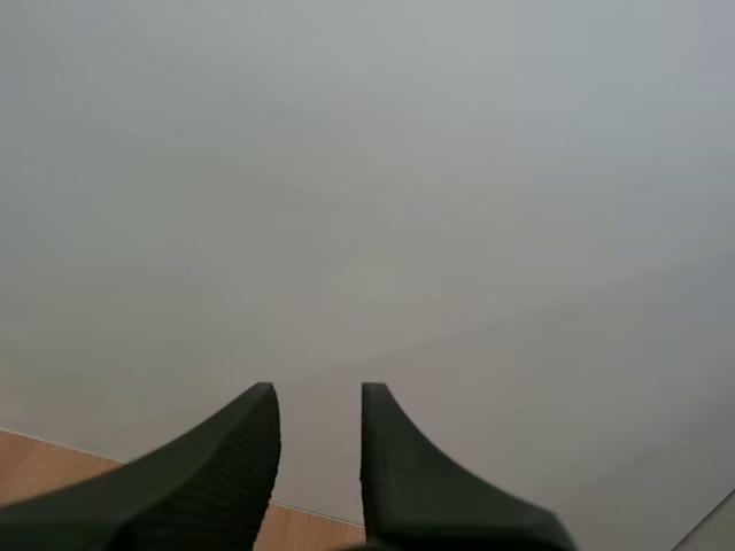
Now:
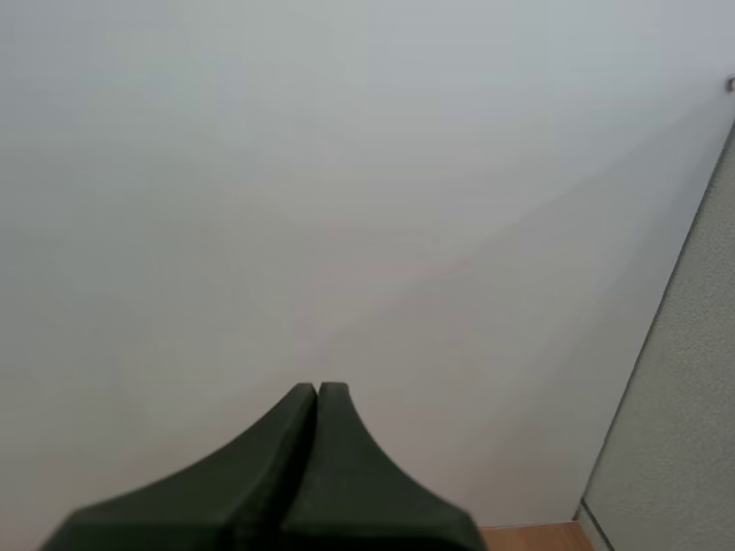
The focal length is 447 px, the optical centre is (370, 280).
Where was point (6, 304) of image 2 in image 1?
[129, 216]
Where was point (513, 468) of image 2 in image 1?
[576, 516]
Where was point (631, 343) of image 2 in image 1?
out of view
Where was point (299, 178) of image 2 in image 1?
[448, 155]
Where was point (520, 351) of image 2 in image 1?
[630, 400]
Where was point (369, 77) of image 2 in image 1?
[563, 57]
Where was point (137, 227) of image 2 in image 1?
[268, 169]
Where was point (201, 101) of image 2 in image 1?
[369, 49]
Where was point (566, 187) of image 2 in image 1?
out of view
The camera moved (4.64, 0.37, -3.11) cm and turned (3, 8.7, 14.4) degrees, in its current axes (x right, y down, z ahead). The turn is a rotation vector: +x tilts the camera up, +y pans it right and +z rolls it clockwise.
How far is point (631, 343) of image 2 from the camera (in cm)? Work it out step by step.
Same point in image 1: out of view, so can't triangulate
Estimated depth ≈ 52.5 cm
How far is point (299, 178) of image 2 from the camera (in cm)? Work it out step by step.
Same point in image 1: (448, 155)
Lens distortion: small
Corrected for the turn = (448, 155) rotated by (-3, -8.7, -14.4) degrees = (350, 174)
Shift in x = 350 − 299 = 51 px
Pixels from centre = 350 − 370 = -20 px
Depth = (focal length × move right − pixels from centre × move ahead) ÷ shift = (447 × 4.64 − (-20) × (-3.11)) ÷ 51 = (2074.08 − 62.2) ÷ 51 = 2011.88 ÷ 51 = 39.4 cm
